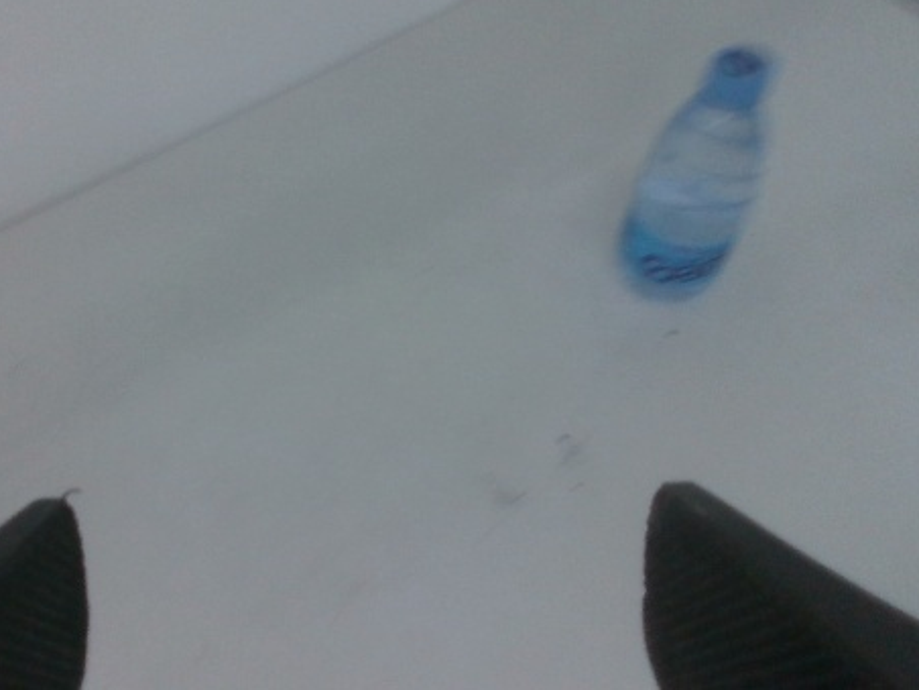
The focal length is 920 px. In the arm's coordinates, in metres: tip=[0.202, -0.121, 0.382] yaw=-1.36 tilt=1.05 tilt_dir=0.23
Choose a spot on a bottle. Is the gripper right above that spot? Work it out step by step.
Bottle: at (696, 182)
Going straight down, the gripper lands: below the image
Gap right in the image ≈ 0.181 m
Gap up in the image ≈ 0.309 m
Image right, in the arm's axes = (cos(yaw), sin(yaw)) = (cos(-1.36), sin(-1.36)) = (0.209, -0.978)
Image up, in the arm's axes = (-sin(yaw), cos(yaw)) = (0.978, 0.209)
Move = gap right × image right + gap up × image up = 0.181 × (0.209, -0.978) + 0.309 × (0.978, 0.209) = (0.340, -0.112) m
New position = tip + move = (0.202, -0.121) + (0.340, -0.112) = (0.542, -0.233) m
Length of the move = √(0.340² + (-0.112)²) = 0.358 m
Lined up (within 0.02 m)? 0.358 ≥ 0.02, so no
